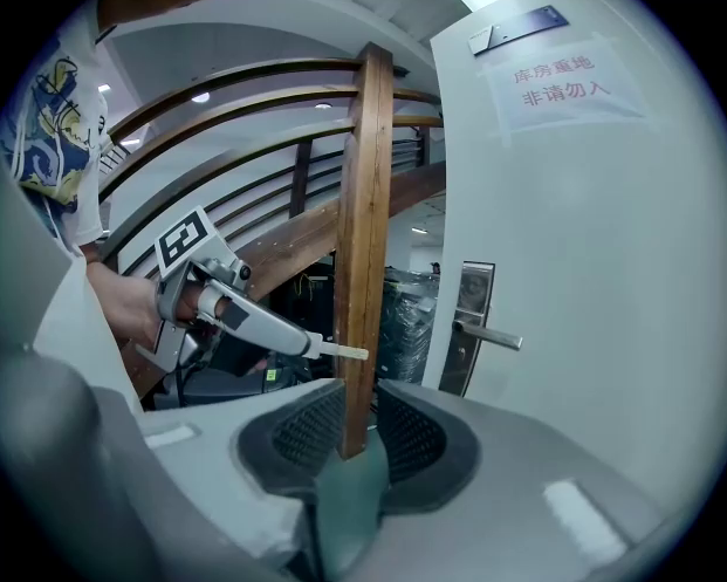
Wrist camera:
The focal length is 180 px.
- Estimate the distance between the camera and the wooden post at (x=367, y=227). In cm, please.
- I'd say 61.4 centimeters.
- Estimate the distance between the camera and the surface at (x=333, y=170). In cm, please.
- I'd say 178.5 centimeters.
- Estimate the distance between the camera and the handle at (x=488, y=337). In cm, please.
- I'd say 25.3 centimeters.
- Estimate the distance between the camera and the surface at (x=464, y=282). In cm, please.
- I'd say 34.7 centimeters.
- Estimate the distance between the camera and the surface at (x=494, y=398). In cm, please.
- I'd say 27.9 centimeters.
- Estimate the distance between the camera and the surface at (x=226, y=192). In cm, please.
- I'd say 126.6 centimeters.
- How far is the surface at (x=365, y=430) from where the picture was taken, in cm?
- The depth is 82.2 centimeters.
